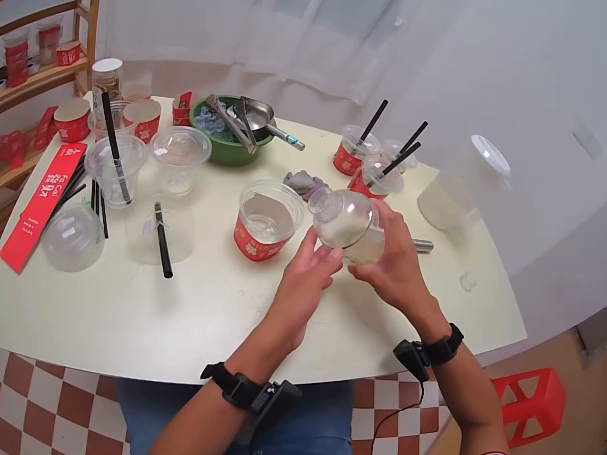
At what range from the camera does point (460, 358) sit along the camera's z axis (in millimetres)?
343

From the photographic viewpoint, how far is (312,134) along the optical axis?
71.2cm

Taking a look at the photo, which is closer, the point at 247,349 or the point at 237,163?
the point at 247,349

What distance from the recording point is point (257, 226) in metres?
0.469

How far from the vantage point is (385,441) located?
3.362 feet

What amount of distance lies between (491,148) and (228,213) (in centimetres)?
59.6

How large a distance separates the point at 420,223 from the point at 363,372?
442 millimetres

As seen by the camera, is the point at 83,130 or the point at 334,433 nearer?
the point at 83,130

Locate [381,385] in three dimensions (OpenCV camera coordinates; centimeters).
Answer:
(36.9, 73.7, 119.4)

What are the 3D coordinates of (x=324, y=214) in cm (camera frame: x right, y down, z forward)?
(2.7, -1.7, 36.7)

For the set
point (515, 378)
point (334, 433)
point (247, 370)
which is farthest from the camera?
point (515, 378)

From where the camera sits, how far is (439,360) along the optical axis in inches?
13.78

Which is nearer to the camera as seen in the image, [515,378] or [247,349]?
[247,349]

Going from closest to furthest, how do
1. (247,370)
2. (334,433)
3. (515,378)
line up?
(247,370), (334,433), (515,378)

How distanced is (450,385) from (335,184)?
444 mm

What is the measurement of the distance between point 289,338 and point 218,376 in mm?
91

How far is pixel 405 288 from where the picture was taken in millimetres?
373

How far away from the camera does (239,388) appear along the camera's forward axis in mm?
275

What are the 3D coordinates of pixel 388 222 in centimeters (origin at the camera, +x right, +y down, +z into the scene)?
(11.3, -0.7, 38.1)

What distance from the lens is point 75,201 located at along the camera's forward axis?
1.193 feet

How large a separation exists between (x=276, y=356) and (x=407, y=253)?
0.215 m

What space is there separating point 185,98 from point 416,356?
2.084 feet

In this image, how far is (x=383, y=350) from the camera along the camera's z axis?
0.443 m
